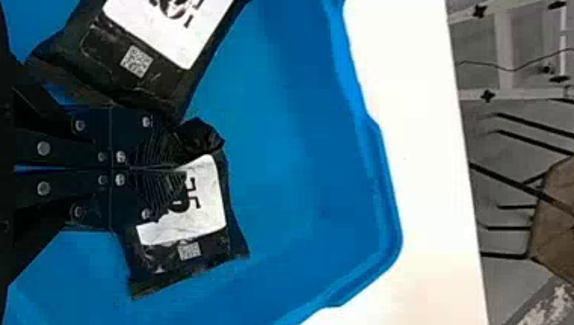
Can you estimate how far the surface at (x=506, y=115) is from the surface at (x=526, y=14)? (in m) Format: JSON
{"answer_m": 0.51}
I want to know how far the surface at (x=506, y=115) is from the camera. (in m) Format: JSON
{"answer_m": 1.63}
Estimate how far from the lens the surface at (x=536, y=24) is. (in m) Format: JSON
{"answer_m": 1.68}
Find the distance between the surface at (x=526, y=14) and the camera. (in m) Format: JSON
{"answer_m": 1.63}
